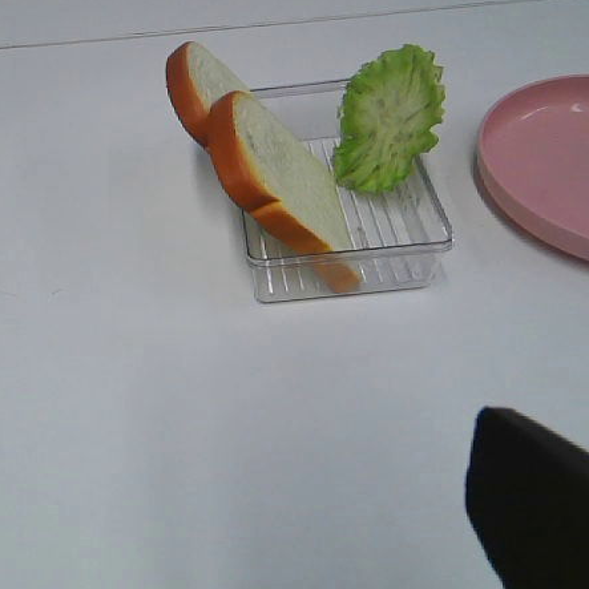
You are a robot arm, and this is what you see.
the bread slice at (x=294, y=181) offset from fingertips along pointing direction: 0.333 m.
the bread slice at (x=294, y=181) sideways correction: Right by 0.065 m.
